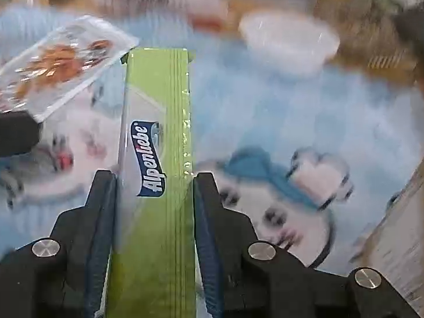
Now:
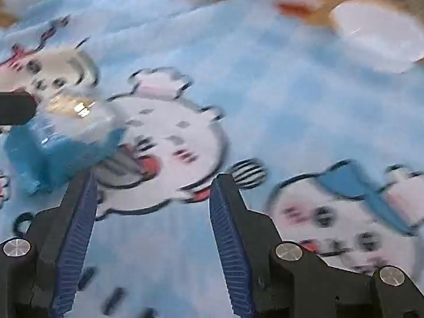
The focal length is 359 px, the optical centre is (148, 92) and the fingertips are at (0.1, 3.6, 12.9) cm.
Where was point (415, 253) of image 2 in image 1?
[325, 226]
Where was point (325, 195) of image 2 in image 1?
[232, 180]
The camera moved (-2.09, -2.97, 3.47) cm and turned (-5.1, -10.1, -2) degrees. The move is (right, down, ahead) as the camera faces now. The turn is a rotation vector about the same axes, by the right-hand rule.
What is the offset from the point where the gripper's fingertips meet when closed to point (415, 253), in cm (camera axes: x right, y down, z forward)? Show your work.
Match in image 1: (325, 226)
Lens distortion: too large to triangulate
Estimated depth ≈ 20.1 cm
Right of the camera ≈ 21.0 cm
Down from the camera ≈ 12.6 cm
From the fingertips = (right, down, depth) − fingertips = (21.0, 12.6, 20.1) − (0.1, 3.6, 12.9) = (20.9, 9.0, 7.2) cm
Between the fingers? no
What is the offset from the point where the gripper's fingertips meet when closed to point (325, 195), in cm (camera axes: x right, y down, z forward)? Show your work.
Match in image 1: (232, 180)
Lens distortion: too large to triangulate
Estimated depth ≈ 26.1 cm
Right of the camera ≈ 14.7 cm
Down from the camera ≈ 8.4 cm
From the fingertips = (right, down, depth) − fingertips = (14.7, 8.4, 26.1) − (0.1, 3.6, 12.9) = (14.6, 4.8, 13.2) cm
Between the fingers? no
